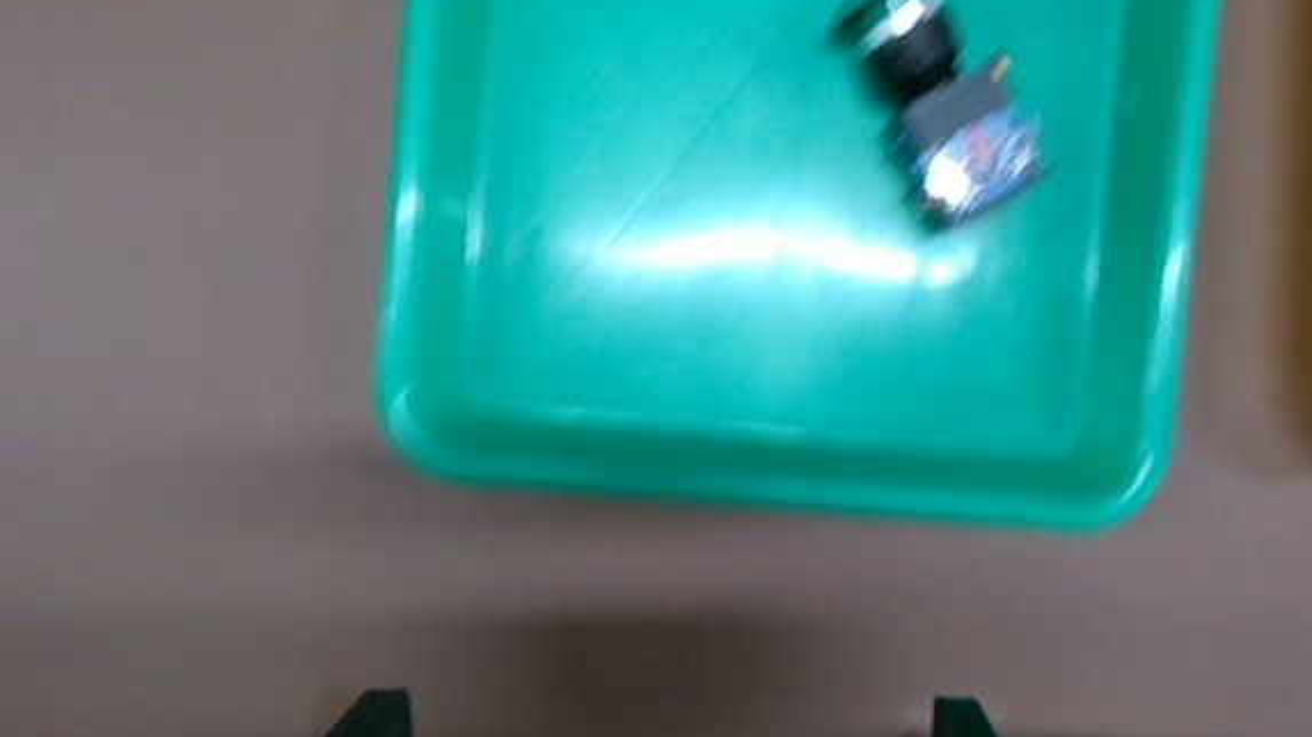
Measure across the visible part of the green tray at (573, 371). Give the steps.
True size ≈ 25.1 cm
Edges: (397, 129), (1196, 191)
Size in pixels = √((1196 - 397)² + (191 - 129)²) = 801 px
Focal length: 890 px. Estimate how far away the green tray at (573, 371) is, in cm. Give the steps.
Distance = focal length · true size / size in pixels = 890 · 25.1 / 801 = 27.9 cm
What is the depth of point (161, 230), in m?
0.29
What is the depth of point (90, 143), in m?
0.29
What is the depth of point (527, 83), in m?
0.29
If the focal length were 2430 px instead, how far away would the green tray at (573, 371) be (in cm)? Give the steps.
Distance = focal length · true size / size in pixels = 2430 · 25.1 / 801 = 76.1 cm
